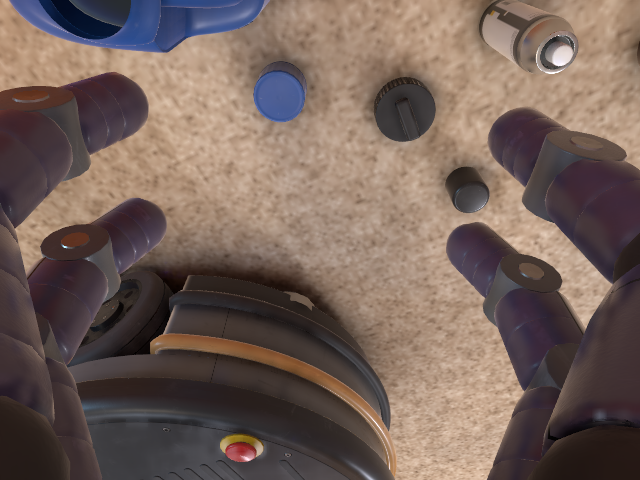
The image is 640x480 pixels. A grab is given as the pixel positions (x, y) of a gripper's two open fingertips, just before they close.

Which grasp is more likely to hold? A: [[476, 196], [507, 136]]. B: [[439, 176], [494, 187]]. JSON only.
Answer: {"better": "B", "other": "finger_hits_object"}

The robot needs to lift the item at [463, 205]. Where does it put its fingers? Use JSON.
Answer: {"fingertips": [[441, 198], [489, 173]]}

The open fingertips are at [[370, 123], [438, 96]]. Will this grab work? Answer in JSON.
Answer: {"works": true}

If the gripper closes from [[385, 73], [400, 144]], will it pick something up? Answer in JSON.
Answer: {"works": true}

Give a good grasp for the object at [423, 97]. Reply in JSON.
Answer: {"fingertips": [[367, 125], [439, 89]]}

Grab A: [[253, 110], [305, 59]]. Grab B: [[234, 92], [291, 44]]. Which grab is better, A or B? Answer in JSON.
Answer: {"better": "A", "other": "slips"}

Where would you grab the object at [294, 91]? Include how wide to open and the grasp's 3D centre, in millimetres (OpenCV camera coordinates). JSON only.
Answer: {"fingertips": [[248, 76], [313, 99]], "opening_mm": 78, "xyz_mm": [-44, -174, 503]}

